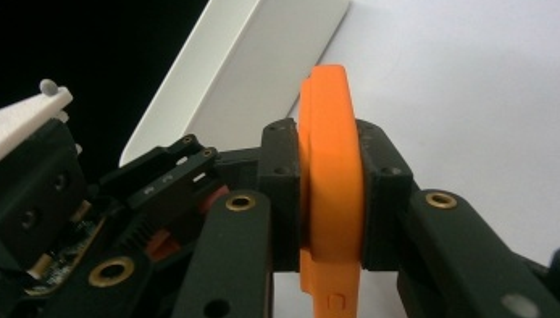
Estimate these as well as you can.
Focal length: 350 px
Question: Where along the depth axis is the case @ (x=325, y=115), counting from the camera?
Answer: Close to 9.1 cm.

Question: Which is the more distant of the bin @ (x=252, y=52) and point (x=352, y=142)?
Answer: I think the bin @ (x=252, y=52).

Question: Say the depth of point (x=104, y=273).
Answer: About 5.9 cm.

